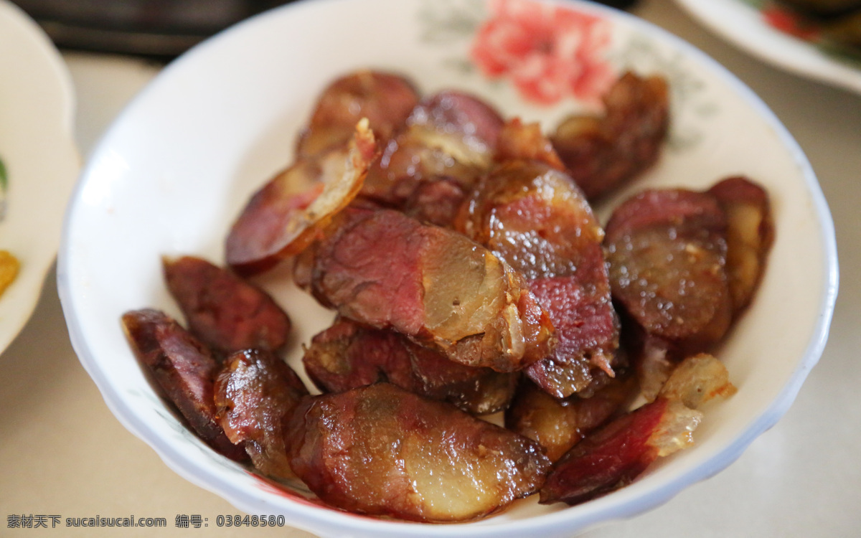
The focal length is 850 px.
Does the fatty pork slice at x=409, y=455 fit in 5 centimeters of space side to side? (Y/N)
Y
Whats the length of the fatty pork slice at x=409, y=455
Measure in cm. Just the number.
5.2
